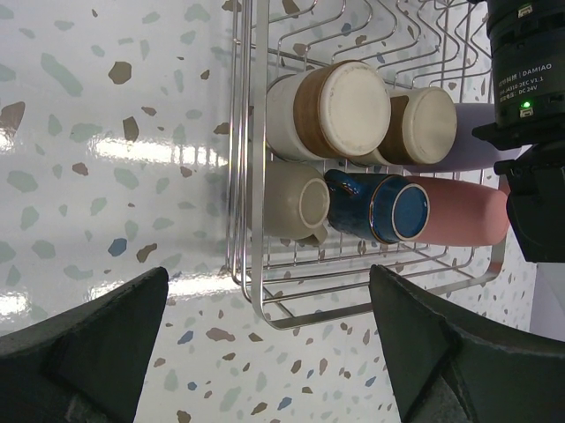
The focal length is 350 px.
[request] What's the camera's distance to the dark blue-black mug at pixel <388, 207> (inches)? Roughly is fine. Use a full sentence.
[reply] From the lens, the dark blue-black mug at pixel <388, 207> is about 11 inches away.
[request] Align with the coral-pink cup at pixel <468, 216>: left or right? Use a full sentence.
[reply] Horizontally, the coral-pink cup at pixel <468, 216> is offset from the gripper to the right.
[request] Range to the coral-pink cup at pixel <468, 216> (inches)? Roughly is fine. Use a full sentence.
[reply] From the lens, the coral-pink cup at pixel <468, 216> is about 12 inches away.
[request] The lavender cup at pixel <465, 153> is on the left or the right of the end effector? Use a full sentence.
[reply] The lavender cup at pixel <465, 153> is positioned to the gripper's right.
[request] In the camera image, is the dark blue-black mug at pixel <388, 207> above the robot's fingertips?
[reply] Yes.
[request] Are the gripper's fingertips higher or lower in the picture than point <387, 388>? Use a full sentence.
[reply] In the picture, the gripper's fingertips appear higher than point <387, 388>.
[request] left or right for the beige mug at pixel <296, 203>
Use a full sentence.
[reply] The beige mug at pixel <296, 203> lies to the gripper's right.
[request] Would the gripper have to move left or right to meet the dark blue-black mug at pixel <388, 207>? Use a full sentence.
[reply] The lateral correction needed for the dark blue-black mug at pixel <388, 207> is to the right.
